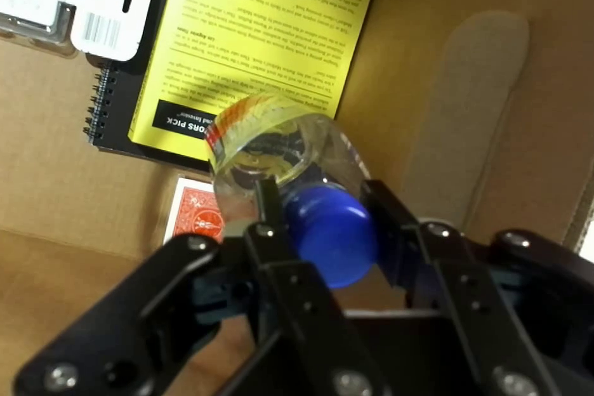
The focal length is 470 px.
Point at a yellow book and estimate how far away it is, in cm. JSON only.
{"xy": [263, 22], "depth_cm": 32.6}
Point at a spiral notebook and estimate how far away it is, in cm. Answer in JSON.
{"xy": [118, 110], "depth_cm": 34.4}
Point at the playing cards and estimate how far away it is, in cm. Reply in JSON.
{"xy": [198, 212], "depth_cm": 36.5}
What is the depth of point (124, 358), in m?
0.08
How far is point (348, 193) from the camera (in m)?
0.16
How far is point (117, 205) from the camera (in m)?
0.37
